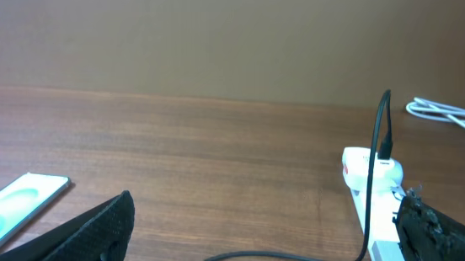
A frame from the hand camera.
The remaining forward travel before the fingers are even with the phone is 0.183 m.
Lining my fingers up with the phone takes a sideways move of 0.294 m to the left.
